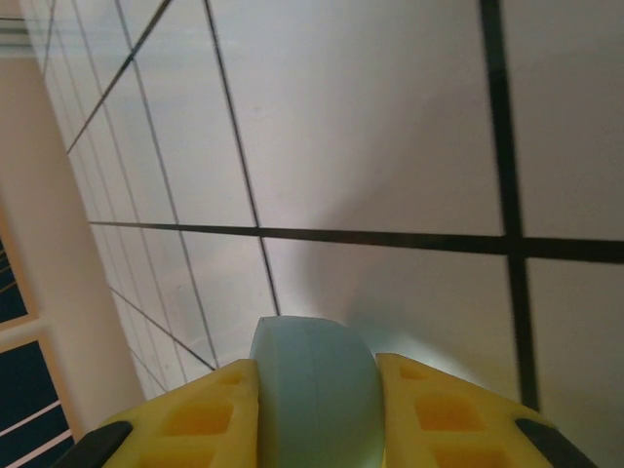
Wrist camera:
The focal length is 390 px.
Prompt: What's the camera depth reading for the spot at pixel (257, 24)?
Response: 117 millimetres

Prompt: The blue case near (312, 391) is how far from the camera?
Response: 73 millimetres

Prompt: From this vantage point, how far off is the spot at pixel (94, 100)?
Response: 320 millimetres

Prompt: How far back from the spot at pixel (586, 392) is the spot at pixel (88, 148) along the optical axis?
Response: 332 millimetres

Prompt: Distance from the spot at pixel (400, 147) to the blue case near (312, 391)?
Response: 56 millimetres

